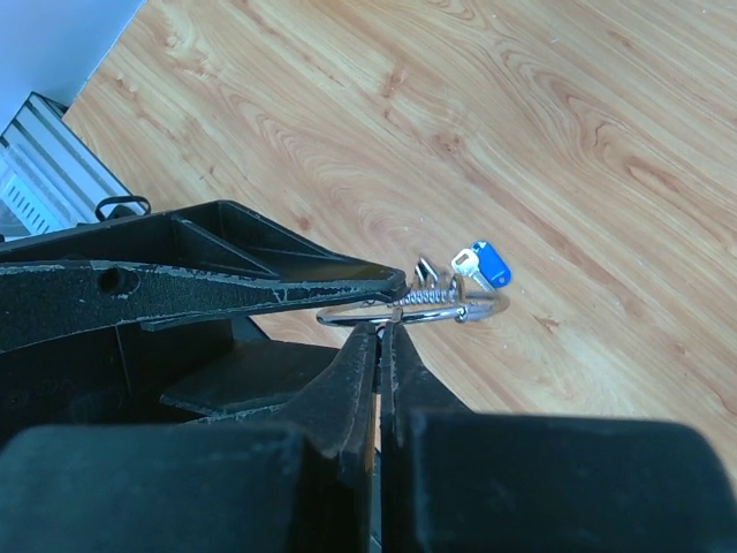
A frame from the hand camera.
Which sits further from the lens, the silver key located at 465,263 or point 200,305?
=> The silver key located at 465,263.
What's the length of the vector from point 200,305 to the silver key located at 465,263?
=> 36.5 centimeters.
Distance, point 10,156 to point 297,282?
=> 68.2 centimeters.
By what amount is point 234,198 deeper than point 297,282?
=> 40.5 centimeters.
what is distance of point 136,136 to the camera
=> 58.9 centimeters.
